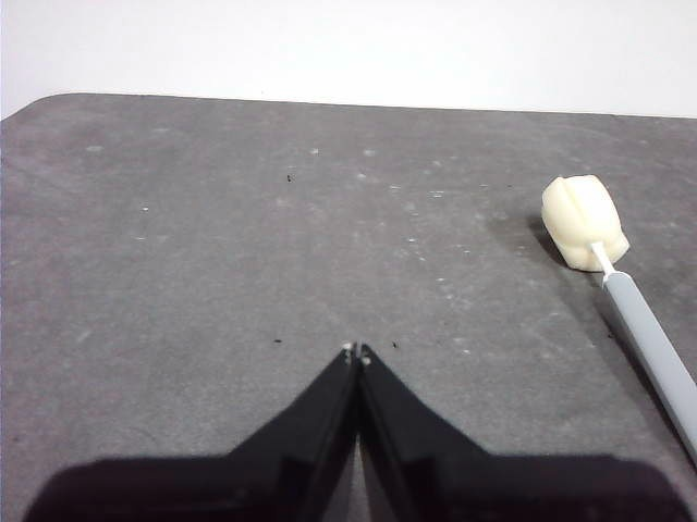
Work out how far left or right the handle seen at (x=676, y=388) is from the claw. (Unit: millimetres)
176 millimetres to the right.
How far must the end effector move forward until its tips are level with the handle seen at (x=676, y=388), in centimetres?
Approx. 11.6 centimetres.
